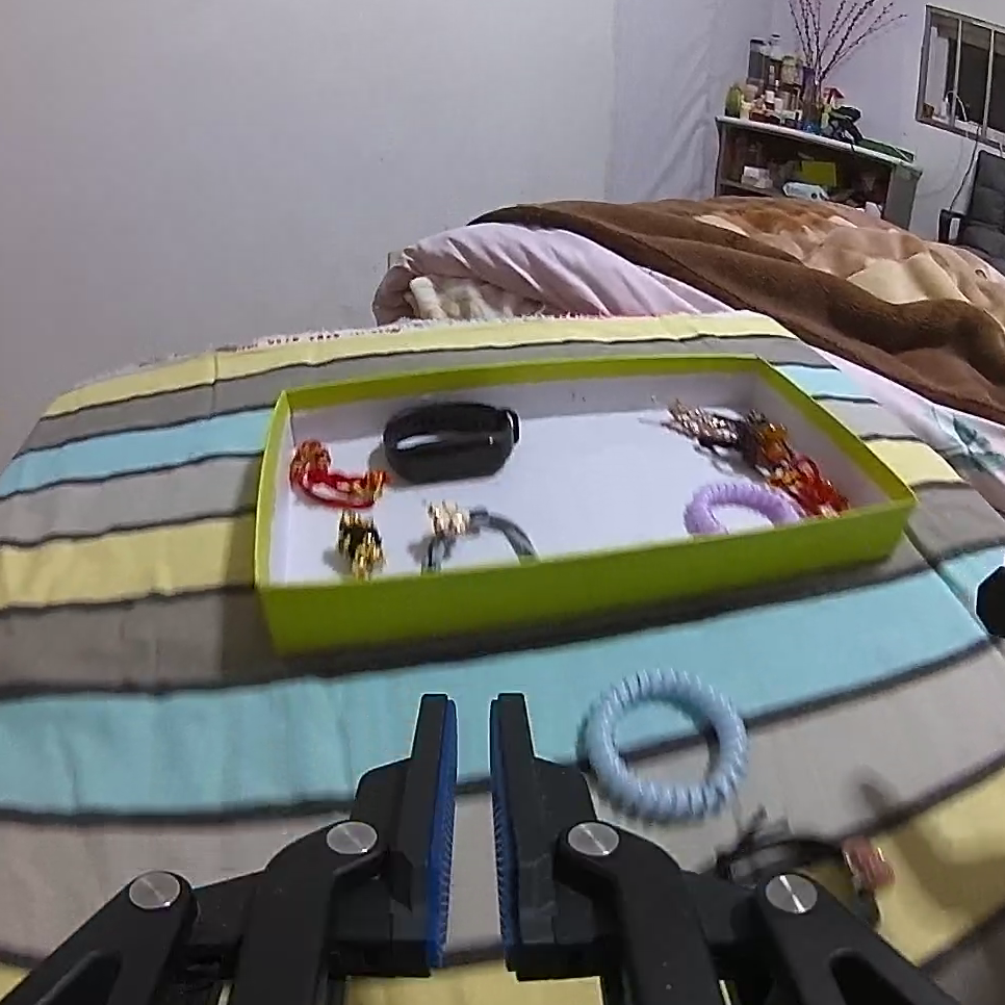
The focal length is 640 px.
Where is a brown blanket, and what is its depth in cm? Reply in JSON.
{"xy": [923, 314], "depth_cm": 58.6}
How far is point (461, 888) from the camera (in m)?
0.16
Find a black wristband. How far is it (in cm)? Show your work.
Pixel: (443, 441)
Edges: (383, 448), (518, 433)
Size in the image = sqrt((518 - 383)^2 + (448 - 433)^2) = 136 px
True size: about 6.5 cm
Distance from the camera = focal length * true size / size in the image = 640 * 6.5 / 136 = 30.6 cm
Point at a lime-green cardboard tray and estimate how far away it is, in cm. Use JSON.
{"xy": [316, 615], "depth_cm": 20.9}
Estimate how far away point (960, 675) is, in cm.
20.7
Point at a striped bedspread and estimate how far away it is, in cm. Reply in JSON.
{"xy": [91, 713], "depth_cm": 19.5}
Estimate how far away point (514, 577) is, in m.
0.21
